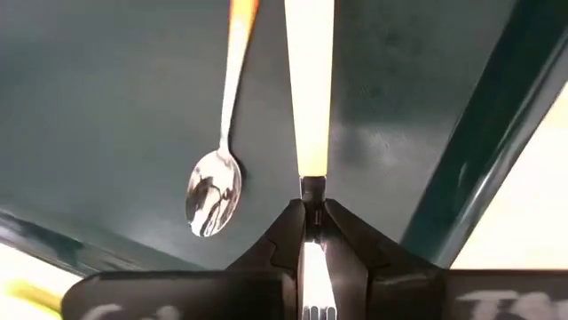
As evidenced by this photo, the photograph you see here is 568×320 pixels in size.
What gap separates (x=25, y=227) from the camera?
294mm

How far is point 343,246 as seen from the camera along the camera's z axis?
7.5cm

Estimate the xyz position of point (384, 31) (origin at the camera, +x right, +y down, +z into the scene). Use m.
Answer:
(0.046, -0.062, 0.135)

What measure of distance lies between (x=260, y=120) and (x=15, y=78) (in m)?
0.210

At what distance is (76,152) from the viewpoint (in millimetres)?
238

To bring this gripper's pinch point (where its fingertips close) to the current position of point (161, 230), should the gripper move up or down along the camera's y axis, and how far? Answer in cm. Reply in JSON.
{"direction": "down", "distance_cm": 3.9}

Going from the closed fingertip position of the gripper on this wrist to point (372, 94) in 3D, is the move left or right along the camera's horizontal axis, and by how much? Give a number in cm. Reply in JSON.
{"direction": "right", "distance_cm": 3.4}

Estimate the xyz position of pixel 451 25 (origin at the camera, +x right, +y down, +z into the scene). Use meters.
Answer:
(0.073, -0.061, 0.126)

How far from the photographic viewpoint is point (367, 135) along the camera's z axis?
157mm

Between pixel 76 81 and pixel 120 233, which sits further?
pixel 120 233

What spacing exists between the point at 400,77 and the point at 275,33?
0.068 m

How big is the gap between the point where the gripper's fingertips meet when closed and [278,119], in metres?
0.076

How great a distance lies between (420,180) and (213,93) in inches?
5.16

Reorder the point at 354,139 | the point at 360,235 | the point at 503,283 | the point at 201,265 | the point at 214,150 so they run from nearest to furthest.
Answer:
the point at 503,283, the point at 360,235, the point at 354,139, the point at 214,150, the point at 201,265

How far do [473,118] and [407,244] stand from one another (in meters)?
0.083

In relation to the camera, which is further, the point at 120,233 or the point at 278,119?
the point at 120,233

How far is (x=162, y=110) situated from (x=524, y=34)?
199 mm

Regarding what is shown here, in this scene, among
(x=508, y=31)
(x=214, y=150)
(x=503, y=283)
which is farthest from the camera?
(x=214, y=150)

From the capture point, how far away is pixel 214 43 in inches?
6.42

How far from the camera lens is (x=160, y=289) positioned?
0.117 ft

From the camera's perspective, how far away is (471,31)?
125mm

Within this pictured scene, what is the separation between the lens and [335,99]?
155mm

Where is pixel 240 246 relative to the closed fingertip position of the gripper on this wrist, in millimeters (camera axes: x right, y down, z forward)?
(-46, 46, 112)

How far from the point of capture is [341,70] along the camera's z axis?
14.8 cm

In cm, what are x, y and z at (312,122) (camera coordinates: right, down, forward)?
(0.9, -1.3, 9.5)

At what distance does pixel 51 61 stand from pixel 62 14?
3.9cm

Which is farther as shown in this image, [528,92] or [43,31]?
[43,31]
